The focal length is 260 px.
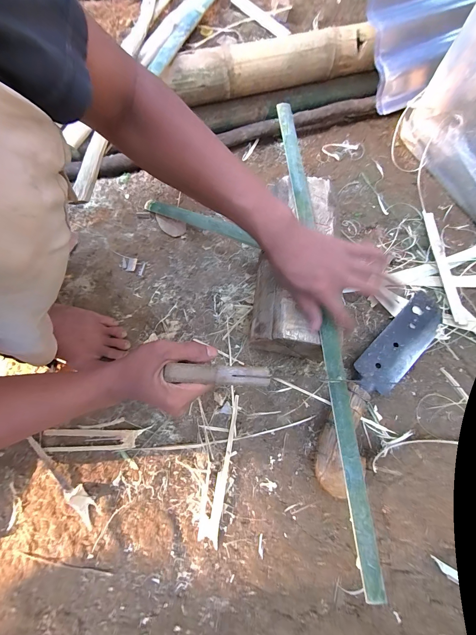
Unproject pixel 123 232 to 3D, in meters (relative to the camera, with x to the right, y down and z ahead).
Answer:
(-0.245, -0.181, 0.550)

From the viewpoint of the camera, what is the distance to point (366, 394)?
15.88 inches

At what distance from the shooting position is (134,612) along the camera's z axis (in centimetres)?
35.3

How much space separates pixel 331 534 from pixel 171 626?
9.83 inches

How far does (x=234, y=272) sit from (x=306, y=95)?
472 mm

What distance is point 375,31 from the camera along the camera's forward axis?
52.4cm

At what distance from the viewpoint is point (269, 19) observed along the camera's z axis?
0.569 metres

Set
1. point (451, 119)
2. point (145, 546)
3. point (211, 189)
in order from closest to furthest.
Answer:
1. point (211, 189)
2. point (145, 546)
3. point (451, 119)

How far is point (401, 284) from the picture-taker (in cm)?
49.4

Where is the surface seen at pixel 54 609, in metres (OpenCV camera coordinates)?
(-0.252, 0.400, 0.354)

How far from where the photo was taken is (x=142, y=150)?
0.269 meters

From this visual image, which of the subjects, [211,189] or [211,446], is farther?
[211,446]

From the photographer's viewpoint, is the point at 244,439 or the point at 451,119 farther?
the point at 451,119

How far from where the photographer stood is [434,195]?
1.856ft

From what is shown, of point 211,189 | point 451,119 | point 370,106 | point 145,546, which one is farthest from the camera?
point 370,106

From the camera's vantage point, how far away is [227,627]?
0.343 metres

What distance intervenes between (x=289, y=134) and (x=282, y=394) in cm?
44.7

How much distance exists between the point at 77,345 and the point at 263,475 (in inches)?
14.20

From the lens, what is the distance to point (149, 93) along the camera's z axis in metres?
0.231

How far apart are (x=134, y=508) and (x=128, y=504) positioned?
12 millimetres

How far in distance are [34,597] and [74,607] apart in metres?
0.056

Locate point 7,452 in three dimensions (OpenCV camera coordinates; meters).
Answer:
(-0.362, 0.213, 0.407)

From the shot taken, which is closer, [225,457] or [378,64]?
[225,457]
